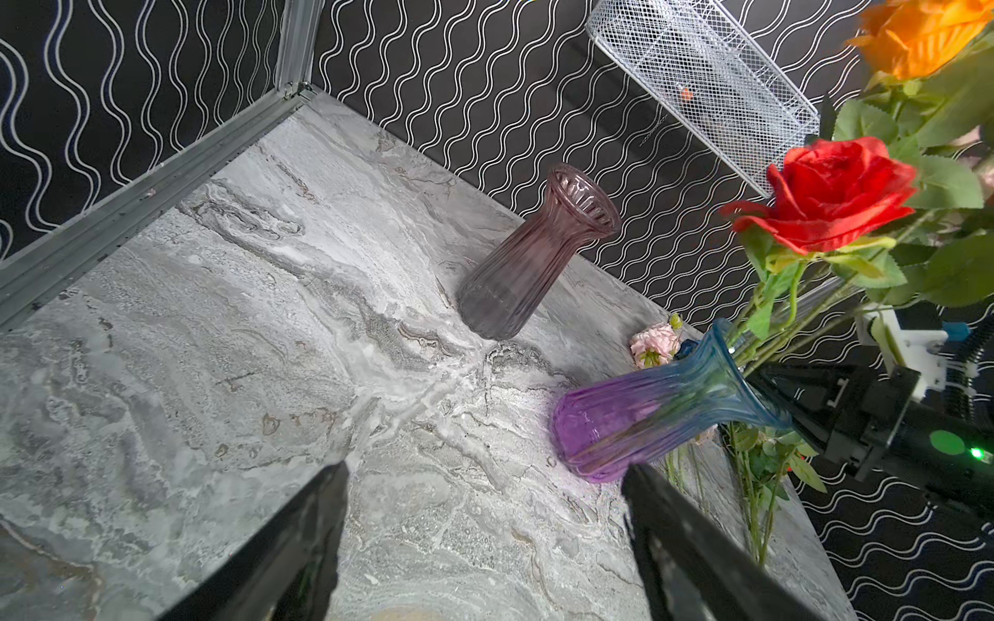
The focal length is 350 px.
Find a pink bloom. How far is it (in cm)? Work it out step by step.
Location: (654, 343)
Edge pixels: (632, 354), (678, 337)
Size in the image = √((678 − 632)² + (354 − 337)²) = 49 px
Physical size ≈ 9.6 cm
Distance = focal length × physical size / size in the image = 350 × 9.6 / 49 = 68.6 cm
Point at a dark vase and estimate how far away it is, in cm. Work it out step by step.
Location: (502, 292)
Edge pixels: (479, 334), (596, 185)
Size in the image = √((596 − 479)² + (334 − 185)²) = 189 px
Physical size ≈ 22.5 cm
Distance = focal length × physical size / size in the image = 350 × 22.5 / 189 = 41.7 cm
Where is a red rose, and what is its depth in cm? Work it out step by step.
Location: (844, 188)
Edge pixels: (797, 148), (845, 245)
Size in the image = √((845 − 797)² + (245 − 148)²) = 108 px
Physical size ≈ 6.2 cm
Distance = focal length × physical size / size in the image = 350 × 6.2 / 108 = 20.1 cm
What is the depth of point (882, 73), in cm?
25.0
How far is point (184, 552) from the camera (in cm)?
22.1
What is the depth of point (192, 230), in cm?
34.8
